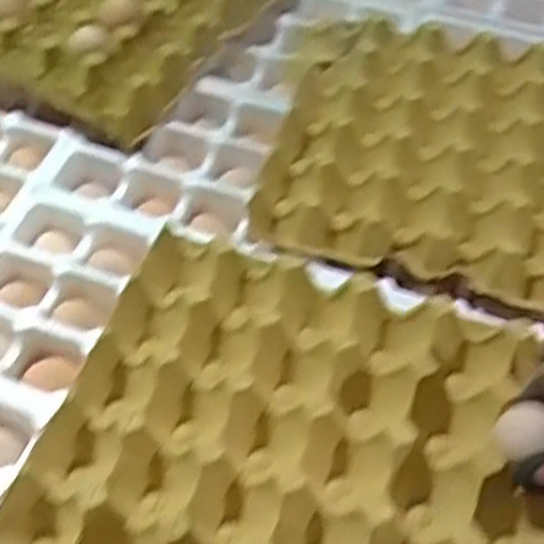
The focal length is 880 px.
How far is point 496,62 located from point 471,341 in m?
0.36

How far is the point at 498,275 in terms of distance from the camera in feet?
2.22

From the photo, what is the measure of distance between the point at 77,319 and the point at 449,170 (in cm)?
34.0

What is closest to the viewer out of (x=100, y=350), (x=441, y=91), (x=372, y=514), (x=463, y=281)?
(x=372, y=514)

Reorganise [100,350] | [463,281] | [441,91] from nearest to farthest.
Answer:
[100,350] < [463,281] < [441,91]

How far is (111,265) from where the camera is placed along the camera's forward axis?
73.1cm

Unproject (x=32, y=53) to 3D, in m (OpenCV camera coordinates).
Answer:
(-0.222, -0.203, 0.804)

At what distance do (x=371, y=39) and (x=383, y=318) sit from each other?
1.183ft

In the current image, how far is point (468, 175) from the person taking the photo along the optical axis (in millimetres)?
766

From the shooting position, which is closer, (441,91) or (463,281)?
(463,281)

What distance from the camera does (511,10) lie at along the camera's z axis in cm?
99.1

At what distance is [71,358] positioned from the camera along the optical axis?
0.66 meters

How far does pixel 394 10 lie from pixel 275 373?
565 mm

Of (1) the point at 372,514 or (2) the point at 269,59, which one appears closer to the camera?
(1) the point at 372,514

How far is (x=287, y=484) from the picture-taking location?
0.48 m

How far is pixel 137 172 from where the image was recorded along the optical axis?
77.6 centimetres

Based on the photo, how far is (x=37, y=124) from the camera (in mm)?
807

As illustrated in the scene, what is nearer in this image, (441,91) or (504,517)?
(504,517)

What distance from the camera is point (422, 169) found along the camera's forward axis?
0.78 meters

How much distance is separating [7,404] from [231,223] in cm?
27.6

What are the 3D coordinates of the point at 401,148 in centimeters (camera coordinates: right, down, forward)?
(10.9, -10.4, 75.8)

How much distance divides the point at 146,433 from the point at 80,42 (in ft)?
1.46

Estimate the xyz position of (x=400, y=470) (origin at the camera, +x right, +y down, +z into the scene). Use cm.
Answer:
(7.4, 11.5, 51.4)
